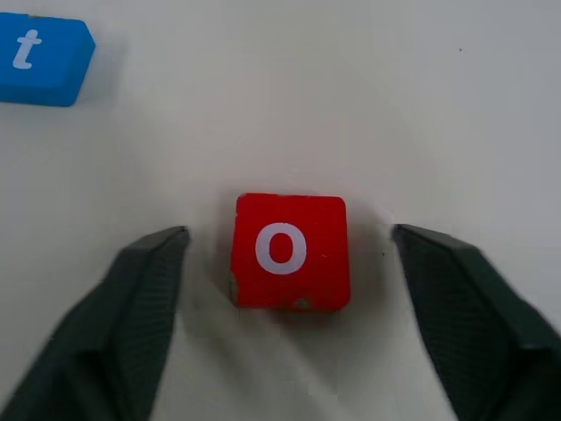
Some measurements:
point (287, 358) distance from lens (cm):
9.6
point (331, 284) depth from viewpoint (cm):
9.3
camera range to point (284, 240) (cm):
9.6
